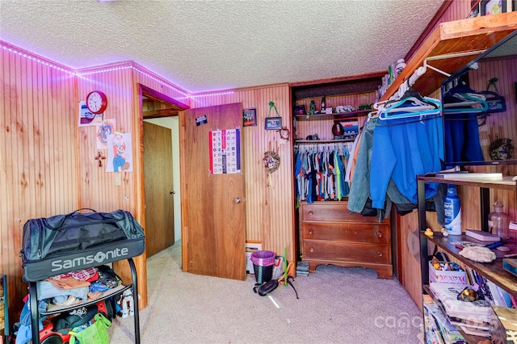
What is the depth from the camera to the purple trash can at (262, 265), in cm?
264.8
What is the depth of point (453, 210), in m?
1.270
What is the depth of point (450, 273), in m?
1.273
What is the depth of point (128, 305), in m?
2.150
